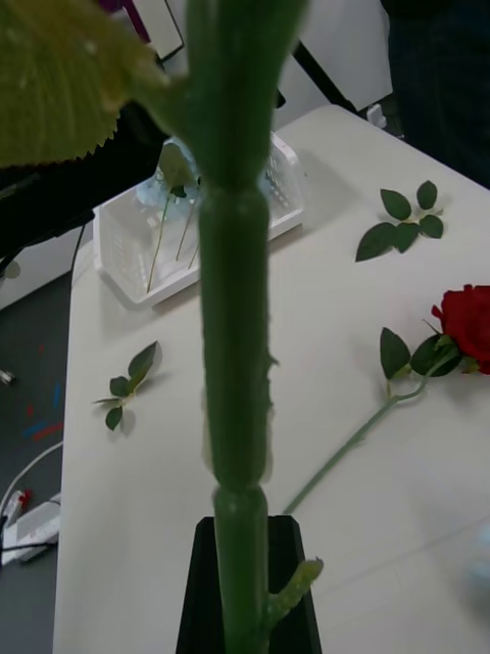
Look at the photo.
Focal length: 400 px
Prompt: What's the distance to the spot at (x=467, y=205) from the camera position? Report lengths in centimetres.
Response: 56 cm

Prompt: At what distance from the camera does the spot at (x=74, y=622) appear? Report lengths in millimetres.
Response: 427 mm

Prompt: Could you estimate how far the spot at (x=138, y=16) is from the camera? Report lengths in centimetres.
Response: 160 cm

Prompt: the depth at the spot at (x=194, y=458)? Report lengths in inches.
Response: 19 in

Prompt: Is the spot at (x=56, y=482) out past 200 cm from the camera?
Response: Nope

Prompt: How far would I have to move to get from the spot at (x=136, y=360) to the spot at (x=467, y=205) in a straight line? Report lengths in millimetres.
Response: 540 mm

